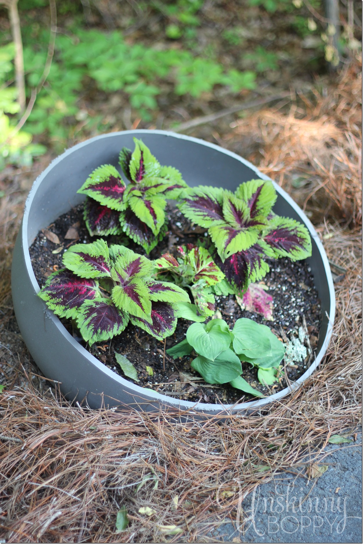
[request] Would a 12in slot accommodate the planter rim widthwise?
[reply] no
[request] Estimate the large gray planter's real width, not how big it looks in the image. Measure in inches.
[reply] Somewhere near 18.6in.
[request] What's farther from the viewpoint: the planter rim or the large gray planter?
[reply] That's the large gray planter.
